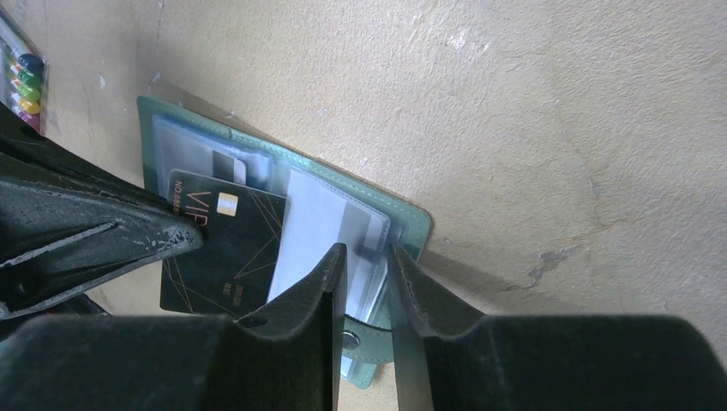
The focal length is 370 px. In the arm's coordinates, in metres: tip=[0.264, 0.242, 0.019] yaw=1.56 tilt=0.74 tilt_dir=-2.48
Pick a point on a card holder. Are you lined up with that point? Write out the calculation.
Card holder: pixel (407, 220)
Spot straight below the gripper: (375, 243)
Gap right in the image ~ 0.014 m
Gap up in the image ~ 0.012 m
Image right, in the arm's axes = (cos(yaw), sin(yaw)) = (cos(1.56), sin(1.56)) = (0.011, 1.000)
Image up, in the arm's axes = (-sin(yaw), cos(yaw)) = (-1.000, 0.011)
Move = gap right * image right + gap up * image up = 0.014 * (0.011, 1.000) + 0.012 * (-1.000, 0.011) = (-0.012, 0.014) m
Goal = tip + move = (0.264, 0.242) + (-0.012, 0.014) = (0.252, 0.256) m
Distance to move = sqrt((-0.012)**2 + 0.014**2) = 0.018 m
Lined up (within 0.02 m)? 0.018 < 0.02, so yes
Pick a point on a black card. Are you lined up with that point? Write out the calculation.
Black card: pixel (215, 277)
Spot straight below the gripper: (375, 243)
Gap right in the image ~ -0.083 m
Gap up in the image ~ -0.030 m
Image right, in the arm's axes = (cos(yaw), sin(yaw)) = (cos(1.56), sin(1.56)) = (0.011, 1.000)
Image up, in the arm's axes = (-sin(yaw), cos(yaw)) = (-1.000, 0.011)
Move = gap right * image right + gap up * image up = -0.083 * (0.011, 1.000) + (-0.030) * (-1.000, 0.011) = (0.029, -0.083) m
Goal = tip + move = (0.264, 0.242) + (0.029, -0.083) = (0.293, 0.159) m
Distance to move = sqrt(0.029**2 + (-0.083)**2) = 0.088 m
Lined up (within 0.02 m)? 0.088 >= 0.02, so no
